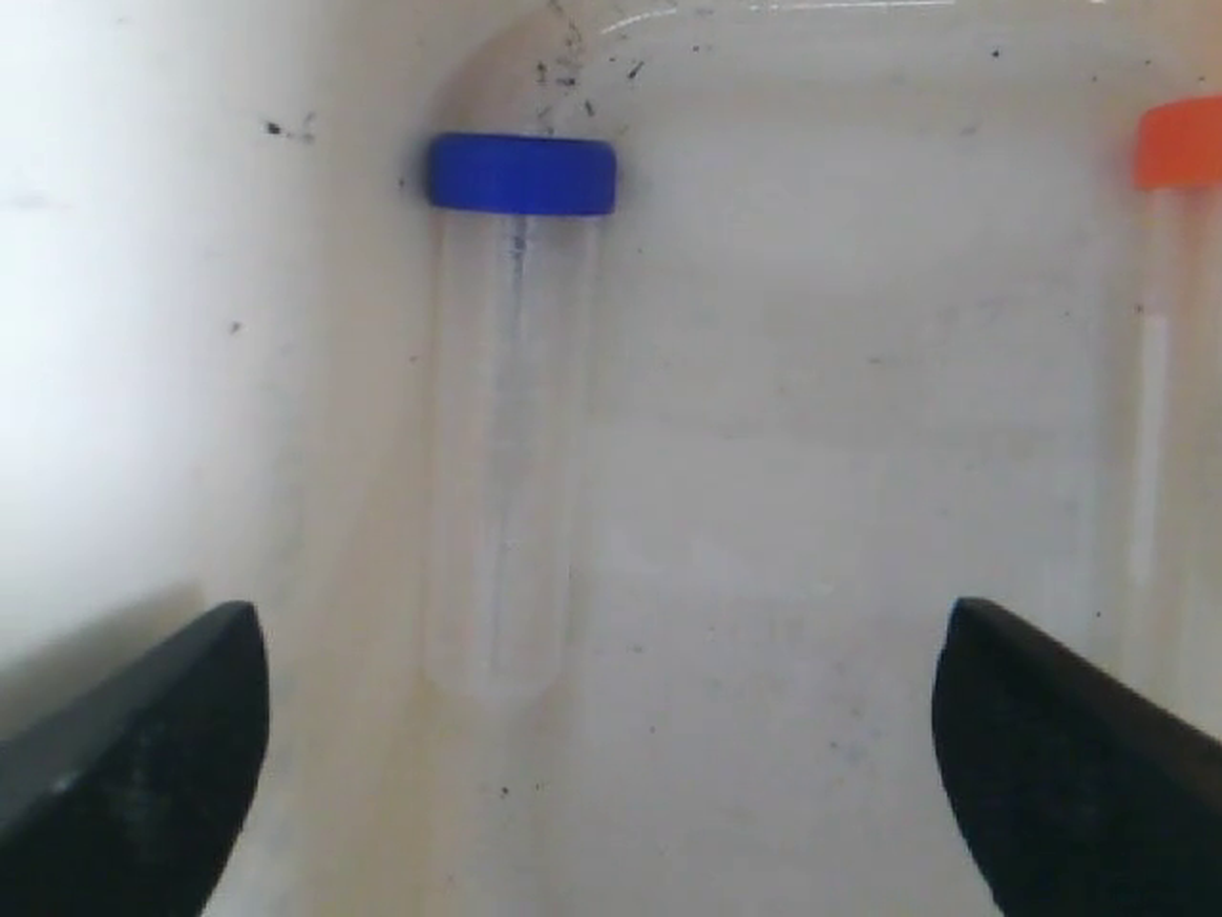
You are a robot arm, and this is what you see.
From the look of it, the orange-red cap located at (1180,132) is fifteen centimetres from the camera.
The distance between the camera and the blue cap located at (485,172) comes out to seventeen centimetres.
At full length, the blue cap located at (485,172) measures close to four centimetres.
